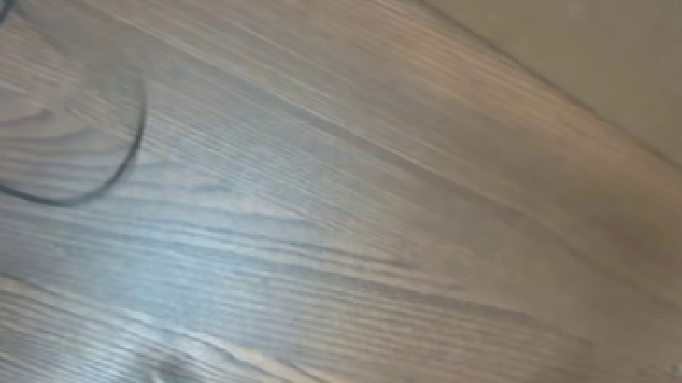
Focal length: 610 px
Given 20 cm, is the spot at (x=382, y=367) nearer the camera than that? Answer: No
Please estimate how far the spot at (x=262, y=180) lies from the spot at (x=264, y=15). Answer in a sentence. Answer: It's about 14.7 cm.
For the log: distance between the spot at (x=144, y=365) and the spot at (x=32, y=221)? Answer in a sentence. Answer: That's roughly 13.4 cm.
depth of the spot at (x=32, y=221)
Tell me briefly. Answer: Approximately 44.1 cm.
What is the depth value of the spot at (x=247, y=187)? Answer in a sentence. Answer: That's 51.6 cm.
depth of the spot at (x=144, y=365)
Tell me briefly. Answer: Depth: 46.1 cm.
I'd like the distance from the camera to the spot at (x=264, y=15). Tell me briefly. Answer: About 54.4 cm from the camera.
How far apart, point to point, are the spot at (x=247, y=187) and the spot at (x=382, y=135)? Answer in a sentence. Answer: It comes to 14.4 cm.
